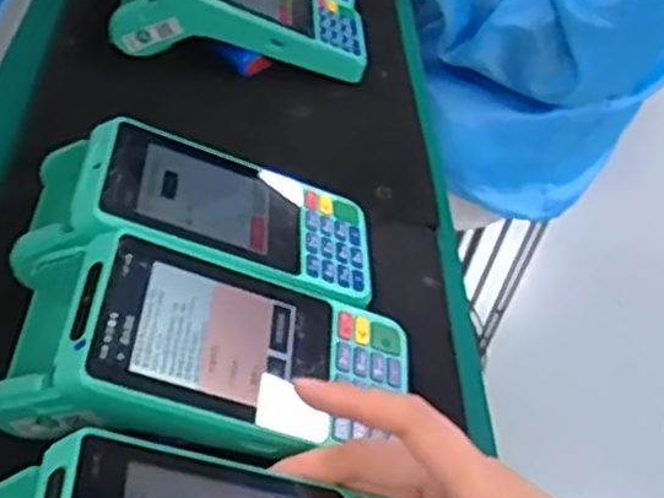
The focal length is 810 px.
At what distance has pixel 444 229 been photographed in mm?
489

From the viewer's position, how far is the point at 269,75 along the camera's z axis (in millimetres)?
552

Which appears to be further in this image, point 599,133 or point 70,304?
point 599,133

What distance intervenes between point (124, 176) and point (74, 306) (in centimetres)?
8.2

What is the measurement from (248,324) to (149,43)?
268 mm

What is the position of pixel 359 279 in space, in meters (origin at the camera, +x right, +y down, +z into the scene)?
(0.013, 0.015, 0.412)

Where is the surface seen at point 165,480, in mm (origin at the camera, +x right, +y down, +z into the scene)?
(-58, 80, 281)

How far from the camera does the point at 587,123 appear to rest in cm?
86.4

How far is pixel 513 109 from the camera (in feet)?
2.823

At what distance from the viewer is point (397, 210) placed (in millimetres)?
487

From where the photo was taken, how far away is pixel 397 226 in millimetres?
477

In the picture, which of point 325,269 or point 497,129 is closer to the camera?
point 325,269

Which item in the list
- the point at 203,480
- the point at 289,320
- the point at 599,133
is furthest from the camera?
the point at 599,133

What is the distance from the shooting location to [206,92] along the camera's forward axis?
0.525 metres

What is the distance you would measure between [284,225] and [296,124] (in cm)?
13.2

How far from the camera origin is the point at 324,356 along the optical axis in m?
0.354

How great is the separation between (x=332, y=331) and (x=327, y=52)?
25.7 centimetres

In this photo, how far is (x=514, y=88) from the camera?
2.754 feet

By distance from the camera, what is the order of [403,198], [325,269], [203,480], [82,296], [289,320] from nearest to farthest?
[203,480] < [82,296] < [289,320] < [325,269] < [403,198]

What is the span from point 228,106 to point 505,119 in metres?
0.432

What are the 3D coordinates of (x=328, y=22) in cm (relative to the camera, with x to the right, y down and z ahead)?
(-0.3, -16.2, 57.5)

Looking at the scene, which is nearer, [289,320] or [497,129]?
[289,320]

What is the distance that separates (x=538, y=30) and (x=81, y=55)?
1.417 feet
